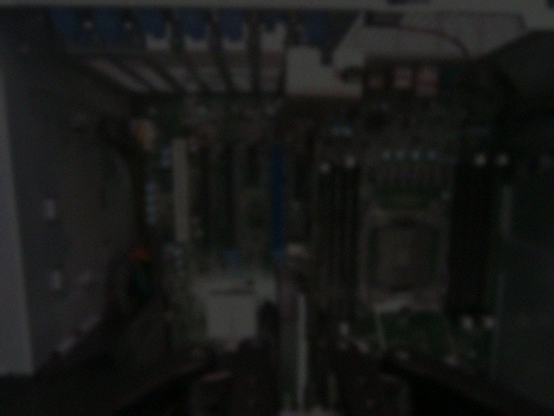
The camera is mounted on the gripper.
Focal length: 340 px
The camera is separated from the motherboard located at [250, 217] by 0.303 m.
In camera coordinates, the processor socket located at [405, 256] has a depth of 0.314 m.
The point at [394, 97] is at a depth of 0.295 m.
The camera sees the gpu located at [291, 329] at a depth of 0.126 m.
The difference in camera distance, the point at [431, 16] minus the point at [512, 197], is -0.124 m.
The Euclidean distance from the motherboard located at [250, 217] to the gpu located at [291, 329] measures 0.183 m.
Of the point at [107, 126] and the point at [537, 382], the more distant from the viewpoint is the point at [537, 382].
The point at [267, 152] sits 0.297 m from the camera.
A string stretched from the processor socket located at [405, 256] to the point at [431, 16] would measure 0.202 m.
